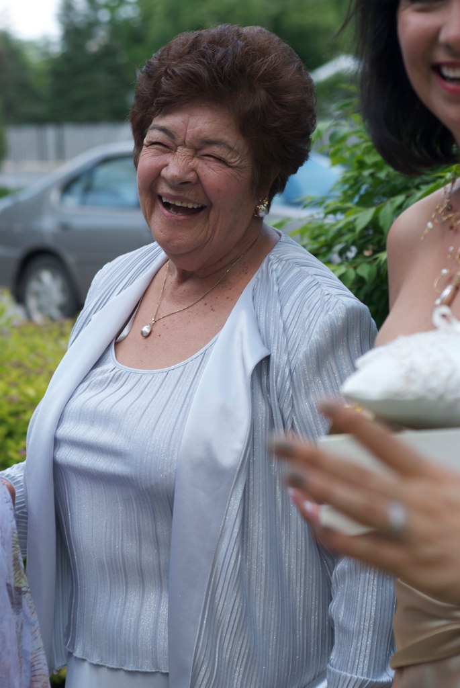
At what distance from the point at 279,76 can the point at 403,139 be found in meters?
0.65

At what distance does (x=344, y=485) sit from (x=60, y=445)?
1.51 meters

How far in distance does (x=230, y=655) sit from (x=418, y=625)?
78 cm

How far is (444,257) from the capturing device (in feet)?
5.49

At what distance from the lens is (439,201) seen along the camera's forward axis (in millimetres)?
1795

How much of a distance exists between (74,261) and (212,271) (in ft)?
25.4

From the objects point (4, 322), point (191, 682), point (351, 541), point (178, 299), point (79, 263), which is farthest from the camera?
point (79, 263)

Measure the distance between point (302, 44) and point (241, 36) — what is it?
105 ft

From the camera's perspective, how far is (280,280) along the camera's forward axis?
90.7 inches

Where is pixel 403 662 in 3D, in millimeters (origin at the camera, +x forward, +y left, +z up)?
(1514, -267, -490)

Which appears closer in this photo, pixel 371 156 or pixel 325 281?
pixel 325 281

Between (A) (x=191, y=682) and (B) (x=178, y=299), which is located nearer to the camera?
(A) (x=191, y=682)

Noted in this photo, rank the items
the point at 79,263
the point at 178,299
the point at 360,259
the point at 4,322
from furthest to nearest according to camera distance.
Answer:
the point at 79,263, the point at 4,322, the point at 360,259, the point at 178,299

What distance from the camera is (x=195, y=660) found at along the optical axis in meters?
2.11

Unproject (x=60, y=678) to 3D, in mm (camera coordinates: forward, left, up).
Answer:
(3318, 571, -1130)

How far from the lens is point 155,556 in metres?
2.23

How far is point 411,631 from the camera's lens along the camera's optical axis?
1472 millimetres

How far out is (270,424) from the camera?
2160 mm

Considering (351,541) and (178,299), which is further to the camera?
(178,299)

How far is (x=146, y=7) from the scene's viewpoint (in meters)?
34.5

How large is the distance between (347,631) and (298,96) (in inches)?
48.8

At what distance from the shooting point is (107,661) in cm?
228

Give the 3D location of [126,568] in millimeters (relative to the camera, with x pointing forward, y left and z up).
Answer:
(2266, 238, -516)
